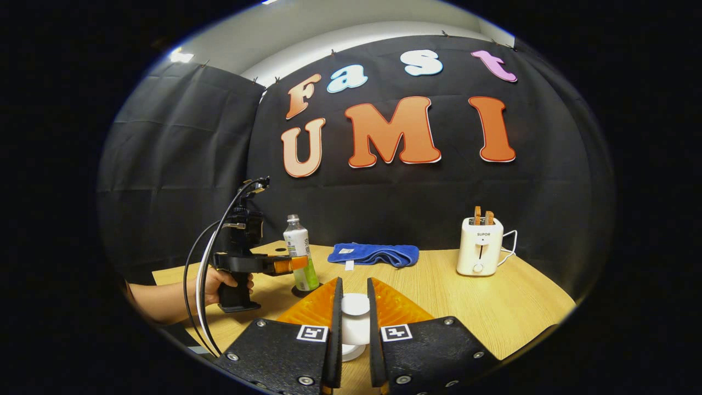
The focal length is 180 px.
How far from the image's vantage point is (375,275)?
0.457 m

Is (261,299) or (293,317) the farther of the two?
(261,299)

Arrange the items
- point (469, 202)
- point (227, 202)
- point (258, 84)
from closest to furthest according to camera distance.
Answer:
point (469, 202)
point (227, 202)
point (258, 84)

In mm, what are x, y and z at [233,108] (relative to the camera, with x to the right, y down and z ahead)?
(-853, -755, 852)

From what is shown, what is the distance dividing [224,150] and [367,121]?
2.845 ft

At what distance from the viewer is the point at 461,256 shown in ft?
1.213

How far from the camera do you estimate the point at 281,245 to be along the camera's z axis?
78.7 cm

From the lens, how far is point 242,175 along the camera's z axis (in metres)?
0.923

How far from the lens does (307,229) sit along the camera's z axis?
778 mm

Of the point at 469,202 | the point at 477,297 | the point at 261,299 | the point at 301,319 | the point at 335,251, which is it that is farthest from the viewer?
the point at 335,251

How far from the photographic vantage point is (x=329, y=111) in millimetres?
675

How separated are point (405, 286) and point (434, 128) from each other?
21.55 inches

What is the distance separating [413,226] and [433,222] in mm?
73

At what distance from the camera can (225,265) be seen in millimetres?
193

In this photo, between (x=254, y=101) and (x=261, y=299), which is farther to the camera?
(x=254, y=101)

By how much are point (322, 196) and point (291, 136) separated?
1.280 feet

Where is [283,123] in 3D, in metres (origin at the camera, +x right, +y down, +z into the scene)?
(-0.385, -0.492, 0.823)

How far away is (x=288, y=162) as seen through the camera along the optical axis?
0.787 meters

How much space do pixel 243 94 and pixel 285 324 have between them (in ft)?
5.132

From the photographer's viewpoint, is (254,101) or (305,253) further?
(254,101)

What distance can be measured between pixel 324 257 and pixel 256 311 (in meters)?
0.372

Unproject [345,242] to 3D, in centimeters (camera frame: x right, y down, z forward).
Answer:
(-3.3, 19.0, 71.0)

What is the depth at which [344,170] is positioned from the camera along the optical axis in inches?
26.30
